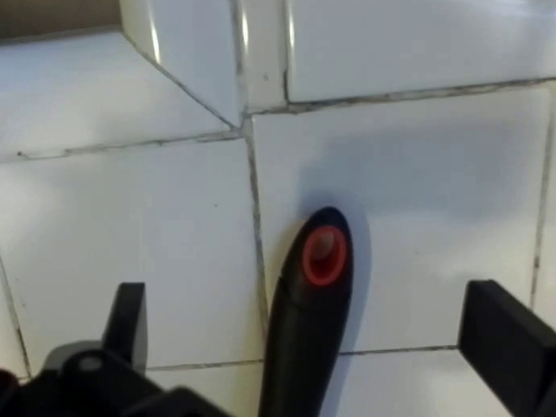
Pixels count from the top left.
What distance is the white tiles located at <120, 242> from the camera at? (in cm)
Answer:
In camera coordinates, the white tiles located at <120, 242> has a depth of 23.8 cm.
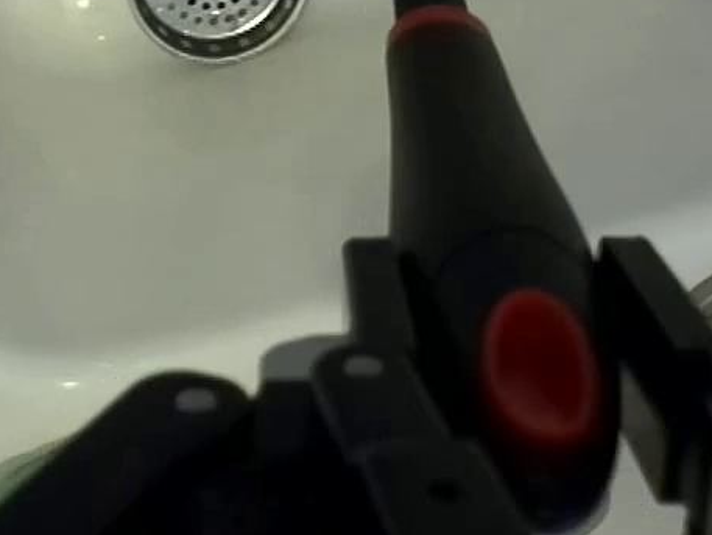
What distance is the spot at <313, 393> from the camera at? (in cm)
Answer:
In camera coordinates, the spot at <313, 393> has a depth of 12.4 cm.
